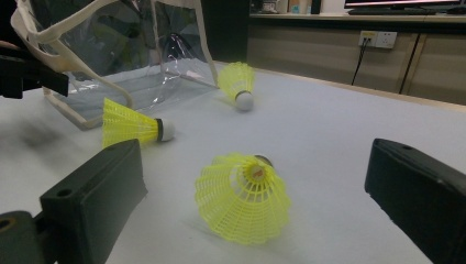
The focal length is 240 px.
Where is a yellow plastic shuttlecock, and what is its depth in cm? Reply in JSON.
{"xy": [243, 201], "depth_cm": 18.9}
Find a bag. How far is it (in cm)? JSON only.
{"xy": [144, 40], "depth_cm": 40.9}
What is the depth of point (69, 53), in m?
0.249
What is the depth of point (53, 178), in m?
0.228
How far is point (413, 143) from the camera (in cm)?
27.3
